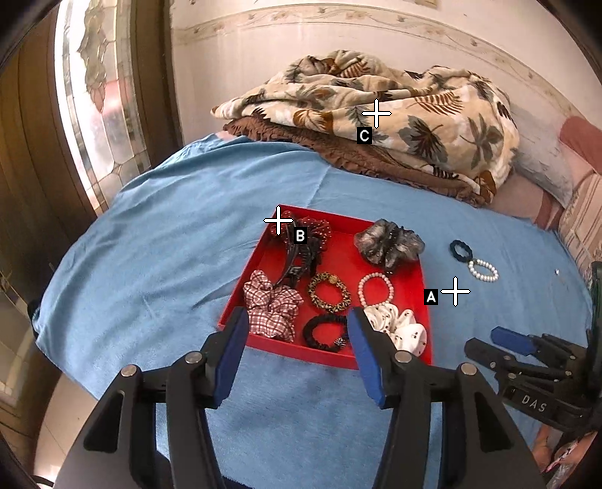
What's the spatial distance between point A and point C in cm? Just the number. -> 46.4
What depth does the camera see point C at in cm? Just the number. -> 49.3
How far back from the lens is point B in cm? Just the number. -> 36.9
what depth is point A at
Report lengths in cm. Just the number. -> 31.0
